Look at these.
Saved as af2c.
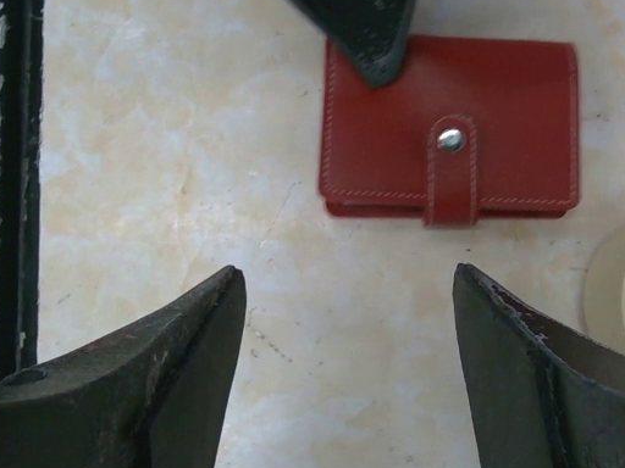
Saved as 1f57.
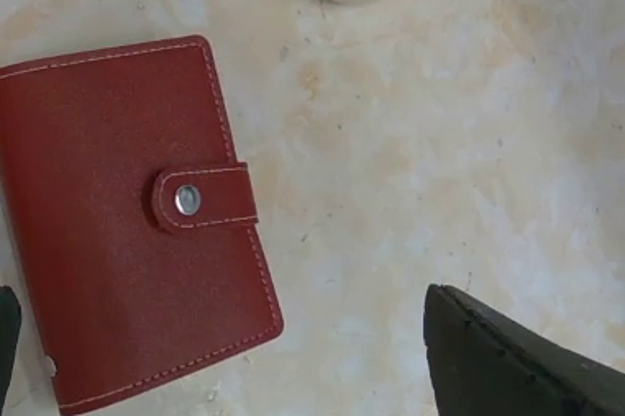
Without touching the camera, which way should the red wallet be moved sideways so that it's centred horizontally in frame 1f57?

right

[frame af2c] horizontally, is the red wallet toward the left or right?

right

